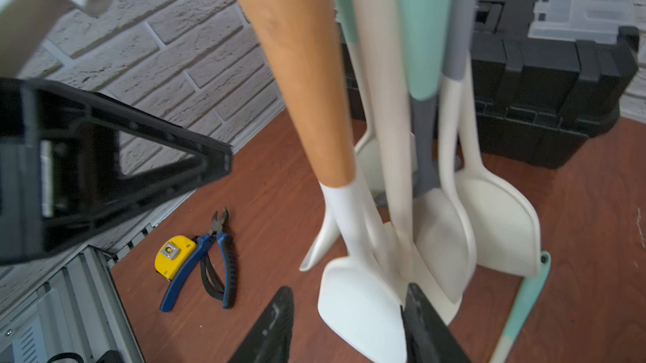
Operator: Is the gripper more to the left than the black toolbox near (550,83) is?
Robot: Yes.
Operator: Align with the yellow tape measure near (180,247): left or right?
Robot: Left.
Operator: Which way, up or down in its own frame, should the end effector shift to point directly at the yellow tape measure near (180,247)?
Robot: Down.
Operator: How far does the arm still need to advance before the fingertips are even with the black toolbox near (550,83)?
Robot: 23.3 cm.
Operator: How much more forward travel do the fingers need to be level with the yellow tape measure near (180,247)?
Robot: 24.8 cm.
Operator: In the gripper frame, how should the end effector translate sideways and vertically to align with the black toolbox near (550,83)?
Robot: Right 22.6 cm and up 2.8 cm.
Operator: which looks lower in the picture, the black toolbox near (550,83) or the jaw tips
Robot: The jaw tips.
